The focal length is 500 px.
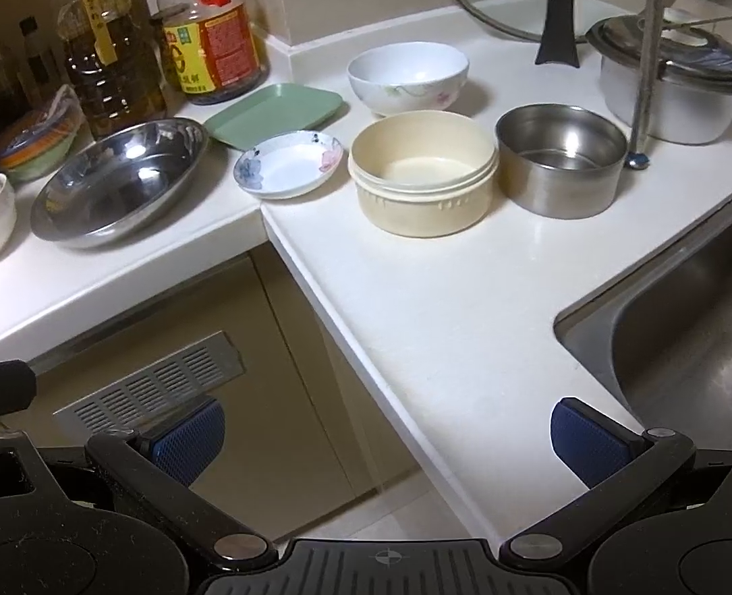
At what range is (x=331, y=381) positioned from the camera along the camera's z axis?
687 mm

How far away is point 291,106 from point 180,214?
0.660ft

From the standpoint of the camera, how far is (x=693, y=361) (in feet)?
1.503

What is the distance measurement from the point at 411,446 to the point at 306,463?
1.833ft

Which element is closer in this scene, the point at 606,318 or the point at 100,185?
the point at 606,318

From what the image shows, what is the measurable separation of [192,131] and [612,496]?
52.6 cm

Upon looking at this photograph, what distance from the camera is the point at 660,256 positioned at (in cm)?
34.7

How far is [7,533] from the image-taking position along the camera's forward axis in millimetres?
49

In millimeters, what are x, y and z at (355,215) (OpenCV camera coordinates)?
(-8, -68, 412)

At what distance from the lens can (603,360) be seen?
0.307m

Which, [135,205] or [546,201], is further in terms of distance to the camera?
[135,205]

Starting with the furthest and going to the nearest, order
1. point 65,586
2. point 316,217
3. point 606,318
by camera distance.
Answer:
point 316,217 > point 606,318 > point 65,586

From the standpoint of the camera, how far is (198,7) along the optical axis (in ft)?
1.715

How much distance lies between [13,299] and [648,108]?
0.622m

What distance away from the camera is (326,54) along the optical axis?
0.577 meters

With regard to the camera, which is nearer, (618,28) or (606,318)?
(606,318)

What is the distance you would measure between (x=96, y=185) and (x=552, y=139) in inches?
18.86

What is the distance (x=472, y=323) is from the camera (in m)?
0.325

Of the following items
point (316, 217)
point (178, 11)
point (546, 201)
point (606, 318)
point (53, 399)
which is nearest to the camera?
point (606, 318)

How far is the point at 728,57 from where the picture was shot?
1.212ft

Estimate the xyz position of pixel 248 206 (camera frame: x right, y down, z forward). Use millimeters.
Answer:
(-107, -82, 439)

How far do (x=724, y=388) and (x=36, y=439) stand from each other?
30.87 inches

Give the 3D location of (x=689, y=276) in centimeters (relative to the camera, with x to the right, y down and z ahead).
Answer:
(28.1, -1.5, 37.0)
